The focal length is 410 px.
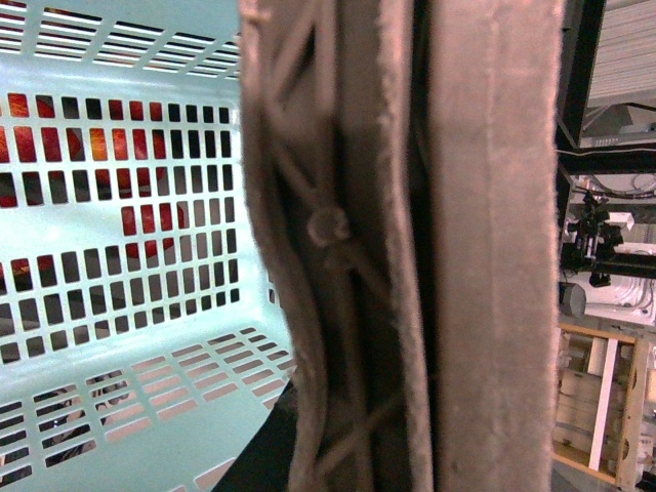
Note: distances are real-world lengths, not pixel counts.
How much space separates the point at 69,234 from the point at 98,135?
0.068 m

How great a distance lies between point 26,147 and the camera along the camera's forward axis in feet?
0.814

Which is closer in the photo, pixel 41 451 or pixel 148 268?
pixel 41 451

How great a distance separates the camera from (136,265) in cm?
30.4

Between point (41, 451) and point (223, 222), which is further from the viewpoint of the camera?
point (223, 222)

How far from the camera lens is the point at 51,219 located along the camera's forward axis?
261 mm

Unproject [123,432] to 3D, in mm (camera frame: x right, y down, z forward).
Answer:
(-121, 107, 241)

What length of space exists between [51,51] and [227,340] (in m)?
0.227

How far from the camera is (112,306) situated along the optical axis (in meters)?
0.298

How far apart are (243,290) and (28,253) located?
0.531 ft

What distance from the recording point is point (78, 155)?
26.6 cm

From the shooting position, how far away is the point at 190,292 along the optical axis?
33.9 centimetres

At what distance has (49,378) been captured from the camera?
0.278m

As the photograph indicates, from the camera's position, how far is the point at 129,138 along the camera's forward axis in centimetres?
28.0

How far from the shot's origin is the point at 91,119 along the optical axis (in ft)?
0.867

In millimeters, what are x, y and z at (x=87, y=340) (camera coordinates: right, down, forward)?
(-175, 65, 296)

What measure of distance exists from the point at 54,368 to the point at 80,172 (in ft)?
0.448

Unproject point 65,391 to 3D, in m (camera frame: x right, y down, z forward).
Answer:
(-0.175, 0.093, 0.270)

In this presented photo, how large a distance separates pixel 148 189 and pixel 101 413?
154 mm

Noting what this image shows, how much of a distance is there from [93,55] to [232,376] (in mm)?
221
